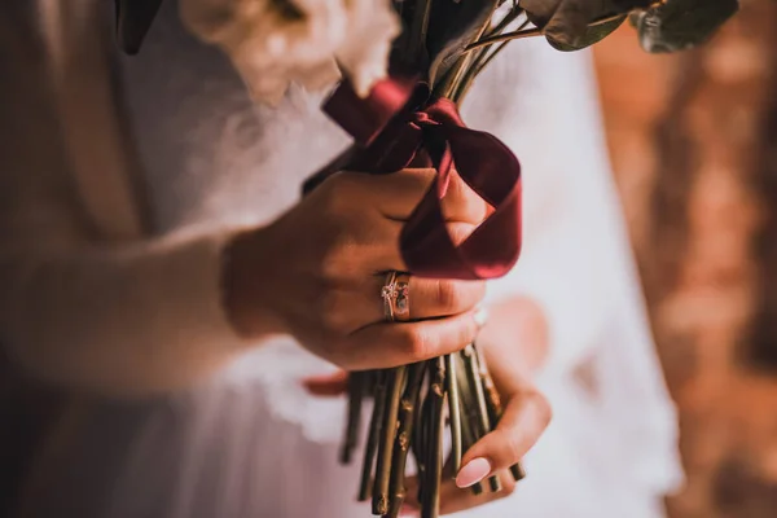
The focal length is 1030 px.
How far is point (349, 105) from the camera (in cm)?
43.4
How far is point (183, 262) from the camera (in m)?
0.580
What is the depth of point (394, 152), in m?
0.466
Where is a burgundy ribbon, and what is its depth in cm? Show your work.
Location: (438, 146)
Opposite edges: (347, 84), (510, 268)
Size in the image = √((510 - 347)² + (268 - 84)²) = 246 px
Real size ≈ 10.5 cm
Depth = focal length × real size / size in the image = 1030 × 10.5 / 246 = 44.0 cm
